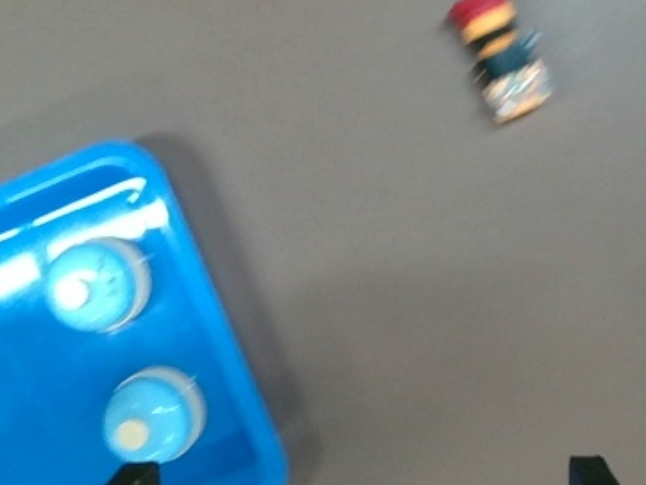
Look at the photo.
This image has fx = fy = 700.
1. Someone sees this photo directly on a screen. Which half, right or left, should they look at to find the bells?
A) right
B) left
B
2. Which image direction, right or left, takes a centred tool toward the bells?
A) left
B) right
A
